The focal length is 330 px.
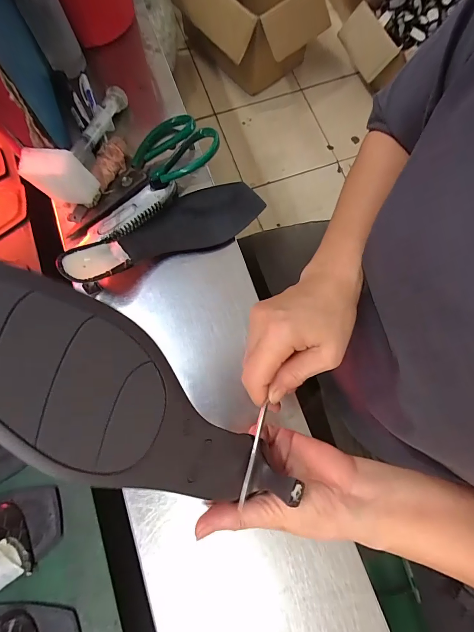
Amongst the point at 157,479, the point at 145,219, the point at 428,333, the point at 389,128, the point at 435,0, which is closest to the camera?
the point at 157,479

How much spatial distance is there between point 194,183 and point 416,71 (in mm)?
251

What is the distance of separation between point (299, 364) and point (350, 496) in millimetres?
101

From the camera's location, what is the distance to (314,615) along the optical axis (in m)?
0.302

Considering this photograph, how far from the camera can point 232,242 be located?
40.9cm

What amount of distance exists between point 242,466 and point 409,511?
0.130 m

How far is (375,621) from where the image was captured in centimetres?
30.5

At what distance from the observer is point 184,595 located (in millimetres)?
324

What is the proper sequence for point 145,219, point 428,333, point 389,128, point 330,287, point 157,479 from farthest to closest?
point 145,219
point 389,128
point 330,287
point 428,333
point 157,479

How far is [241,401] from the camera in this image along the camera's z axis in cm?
35.3

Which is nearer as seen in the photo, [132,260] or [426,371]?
[426,371]

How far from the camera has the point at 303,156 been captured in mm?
1423

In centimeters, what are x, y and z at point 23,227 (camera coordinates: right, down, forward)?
(-27.4, -11.3, 42.8)

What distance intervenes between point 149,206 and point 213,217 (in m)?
0.076

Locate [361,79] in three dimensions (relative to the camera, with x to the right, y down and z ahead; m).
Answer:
(0.543, -1.032, 1.461)

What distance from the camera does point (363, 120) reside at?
1434 millimetres

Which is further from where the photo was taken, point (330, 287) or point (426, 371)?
point (330, 287)

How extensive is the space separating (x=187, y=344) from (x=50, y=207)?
25.4 centimetres

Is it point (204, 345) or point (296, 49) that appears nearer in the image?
point (204, 345)

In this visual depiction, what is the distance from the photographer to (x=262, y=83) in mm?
1472

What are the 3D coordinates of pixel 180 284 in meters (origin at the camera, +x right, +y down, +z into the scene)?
(-0.066, -0.036, 0.389)

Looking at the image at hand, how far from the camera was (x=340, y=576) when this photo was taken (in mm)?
311

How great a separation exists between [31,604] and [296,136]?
1671 millimetres
